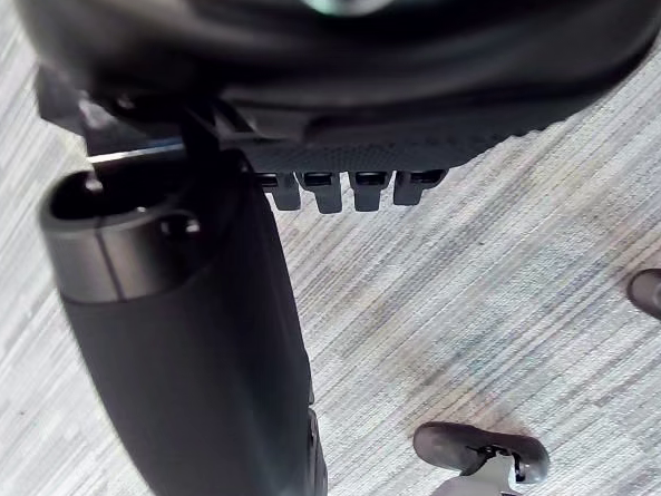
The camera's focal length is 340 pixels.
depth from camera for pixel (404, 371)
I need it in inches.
21.5 inches.
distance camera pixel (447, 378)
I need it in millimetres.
523 millimetres.
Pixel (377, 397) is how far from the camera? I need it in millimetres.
557 millimetres.
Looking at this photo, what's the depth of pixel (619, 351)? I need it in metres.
0.456 metres.
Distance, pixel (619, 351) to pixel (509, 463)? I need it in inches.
8.5 inches.
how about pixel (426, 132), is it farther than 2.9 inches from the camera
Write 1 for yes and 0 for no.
0
